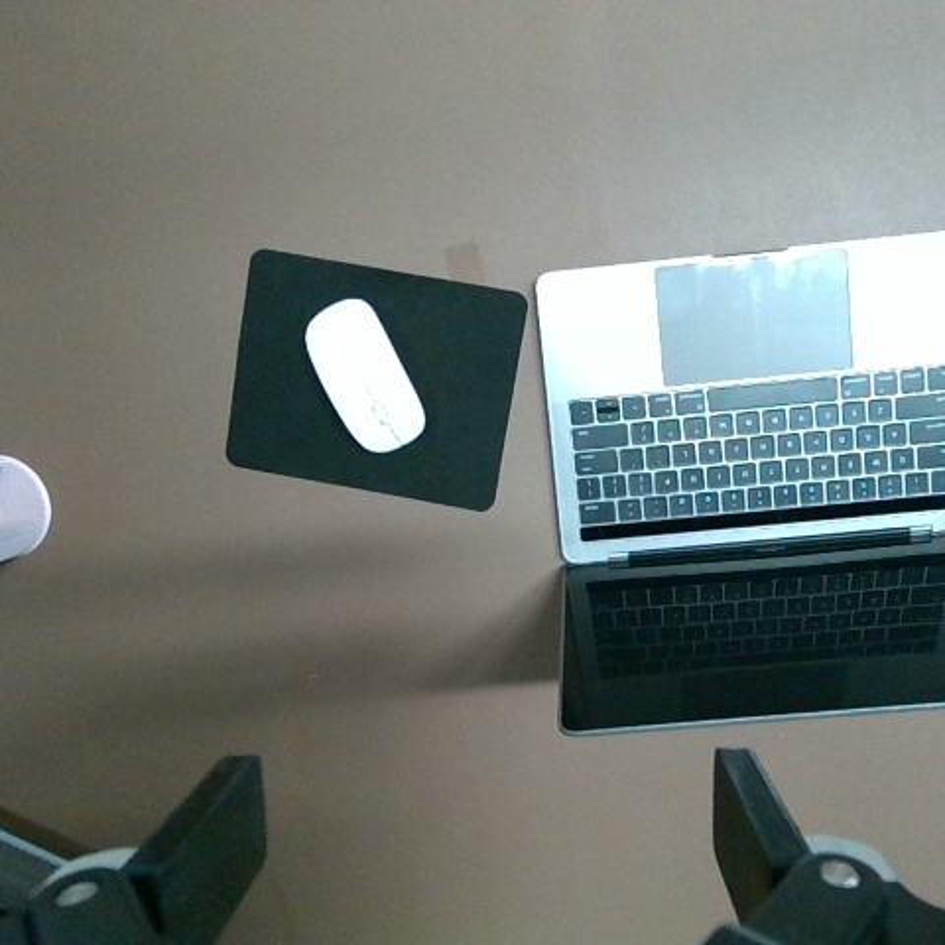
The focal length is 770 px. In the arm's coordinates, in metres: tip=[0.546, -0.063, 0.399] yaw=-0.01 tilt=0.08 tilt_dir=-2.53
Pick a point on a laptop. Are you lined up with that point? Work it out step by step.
Laptop: pixel (774, 398)
Spot straight below the gripper: (561, 493)
Gap right in the image: about 0.153 m
Gap up in the image: about 0.067 m
Image right, in the arm's axes = (cos(yaw), sin(yaw)) = (cos(-0.01), sin(-0.01)) = (1.000, -0.010)
Image up, in the arm's axes = (-sin(yaw), cos(yaw)) = (0.010, 1.000)
Move = gap right * image right + gap up * image up = 0.153 * (1.000, -0.010) + 0.067 * (0.010, 1.000) = (0.154, 0.065) m
New position = tip + move = (0.546, -0.063) + (0.154, 0.065) = (0.700, 0.002) m
Distance to move = sqrt(0.154^2 + 0.065^2) = 0.167 m
Lined up (within 0.02 m)? 0.167 >= 0.02, so no
